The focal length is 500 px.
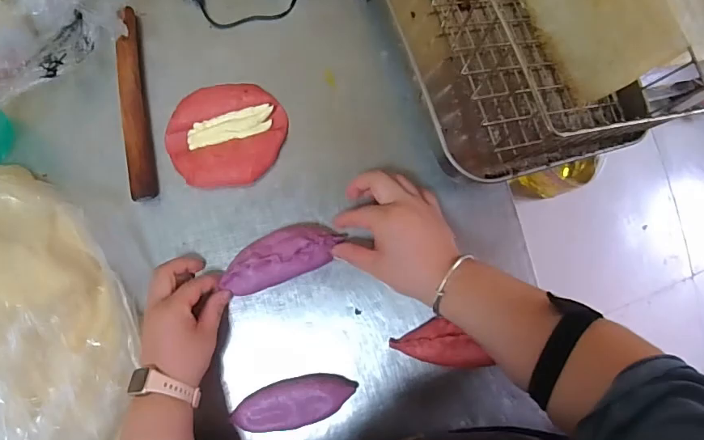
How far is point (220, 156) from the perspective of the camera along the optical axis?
495 mm

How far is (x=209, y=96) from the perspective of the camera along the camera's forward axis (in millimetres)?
507

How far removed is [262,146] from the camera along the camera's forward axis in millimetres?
503

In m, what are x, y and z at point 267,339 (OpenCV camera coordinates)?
(-0.083, 0.119, 0.481)

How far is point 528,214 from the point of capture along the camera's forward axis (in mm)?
1324

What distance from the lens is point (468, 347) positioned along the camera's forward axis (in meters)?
0.442

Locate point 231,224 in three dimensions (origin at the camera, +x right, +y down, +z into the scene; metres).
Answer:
(-0.123, 0.004, 0.503)

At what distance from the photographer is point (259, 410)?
1.497 feet

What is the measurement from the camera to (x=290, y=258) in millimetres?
456

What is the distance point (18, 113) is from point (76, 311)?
11.38 inches

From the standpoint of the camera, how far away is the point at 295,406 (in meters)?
0.454

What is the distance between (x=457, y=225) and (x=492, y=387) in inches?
6.71

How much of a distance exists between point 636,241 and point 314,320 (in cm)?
123.2

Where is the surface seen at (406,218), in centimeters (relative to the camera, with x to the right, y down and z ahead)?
(4.6, -0.1, 41.6)

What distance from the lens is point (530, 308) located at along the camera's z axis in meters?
0.357

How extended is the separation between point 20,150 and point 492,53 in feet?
1.871
